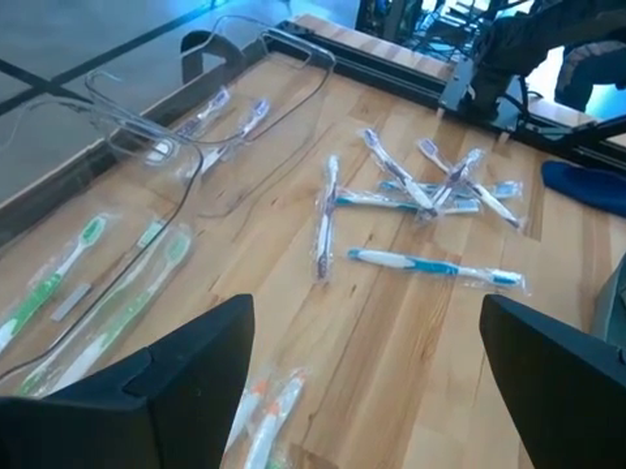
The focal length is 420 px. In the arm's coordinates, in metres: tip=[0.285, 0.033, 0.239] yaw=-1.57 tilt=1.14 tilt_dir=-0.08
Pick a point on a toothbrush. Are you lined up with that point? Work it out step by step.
Toothbrush: at (1, 336)
Spot straight below the gripper: below the image
Error right in the image ≈ -0.234 m
Error up in the image ≈ 0.109 m
Image right, in the arm's axes = (cos(yaw), sin(yaw)) = (cos(-1.57), sin(-1.57)) = (0.001, -1.000)
Image up, in the arm's axes = (-sin(yaw), cos(yaw)) = (1.000, 0.001)
Move = error right × image right + error up × image up = -0.234 × (0.001, -1.000) + 0.109 × (1.000, 0.001) = (0.109, 0.234) m
New position = tip + move = (0.285, 0.033) + (0.109, 0.234) = (0.394, 0.267) m
Length of the move = √(0.109² + 0.234²) = 0.258 m
Lined up (within 0.02 m)? 0.258 ≥ 0.02, so no
